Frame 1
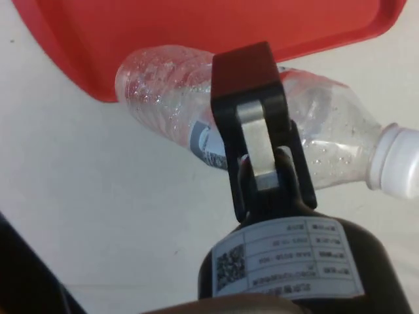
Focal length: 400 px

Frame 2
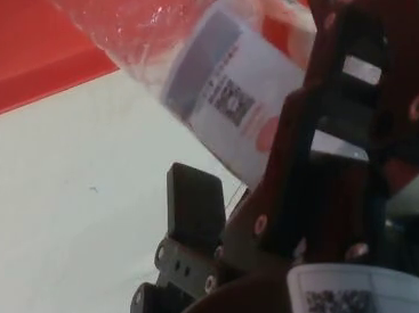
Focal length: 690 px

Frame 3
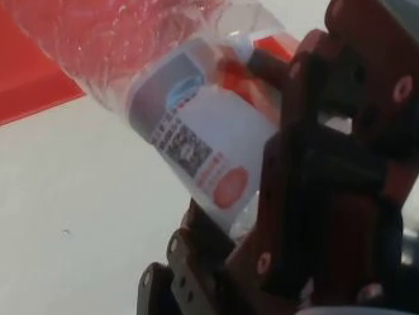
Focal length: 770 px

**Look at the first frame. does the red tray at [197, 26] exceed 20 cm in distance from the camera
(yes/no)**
yes

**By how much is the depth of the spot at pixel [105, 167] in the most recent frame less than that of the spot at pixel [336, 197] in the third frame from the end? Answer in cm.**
10.8 cm

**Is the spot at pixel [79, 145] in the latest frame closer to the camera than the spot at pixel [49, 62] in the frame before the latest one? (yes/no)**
no

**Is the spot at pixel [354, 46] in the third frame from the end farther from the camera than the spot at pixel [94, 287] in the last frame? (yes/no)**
no

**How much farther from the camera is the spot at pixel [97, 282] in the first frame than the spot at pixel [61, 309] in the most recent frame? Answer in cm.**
12.5 cm

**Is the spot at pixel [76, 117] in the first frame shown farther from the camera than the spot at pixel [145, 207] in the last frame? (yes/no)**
no

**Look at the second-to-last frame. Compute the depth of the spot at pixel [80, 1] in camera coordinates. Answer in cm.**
26.2 cm

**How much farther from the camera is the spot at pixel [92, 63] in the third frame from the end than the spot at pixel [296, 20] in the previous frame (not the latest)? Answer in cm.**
22.9 cm

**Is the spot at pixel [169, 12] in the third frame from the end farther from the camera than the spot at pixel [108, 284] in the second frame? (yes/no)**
no

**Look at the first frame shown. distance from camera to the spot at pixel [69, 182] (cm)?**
57.7 cm

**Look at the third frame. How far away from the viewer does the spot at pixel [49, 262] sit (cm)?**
53.6 cm

